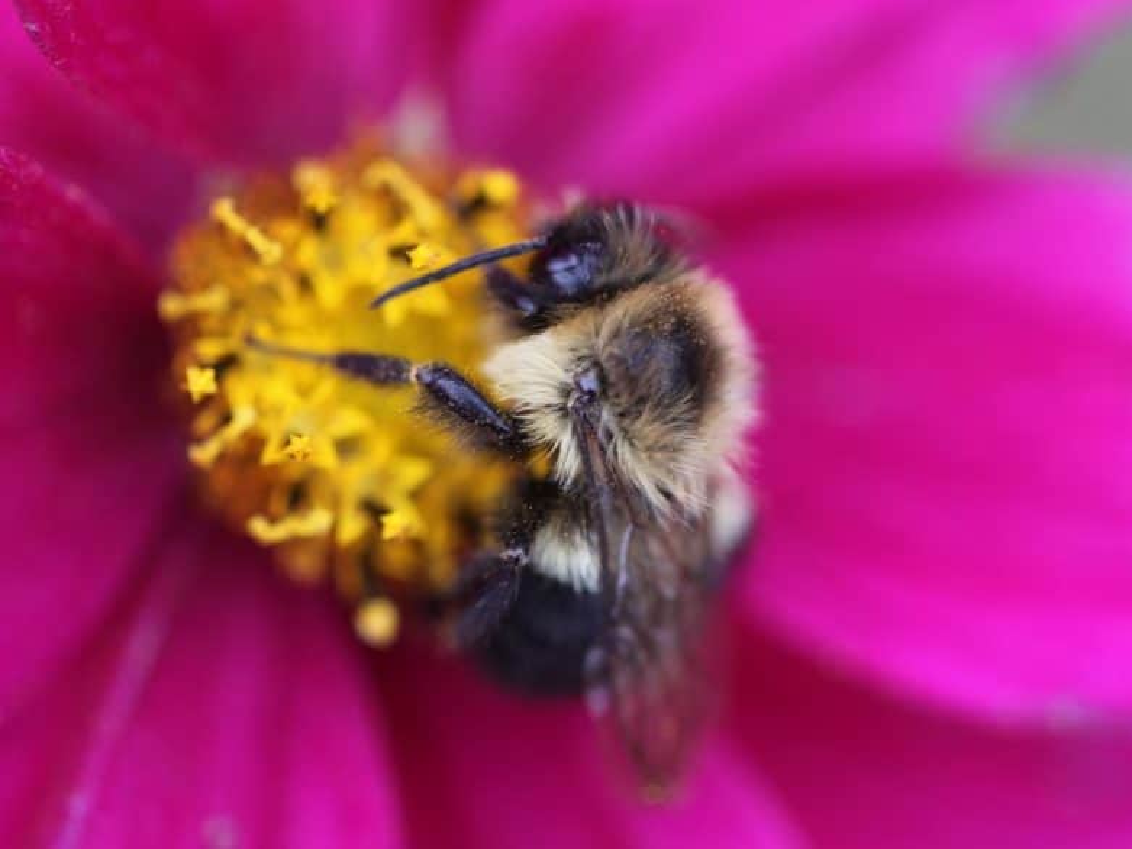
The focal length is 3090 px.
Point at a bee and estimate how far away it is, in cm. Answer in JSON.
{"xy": [609, 480], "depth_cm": 6.7}
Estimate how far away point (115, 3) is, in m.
0.066
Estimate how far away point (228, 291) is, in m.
0.073
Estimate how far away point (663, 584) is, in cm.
6.9
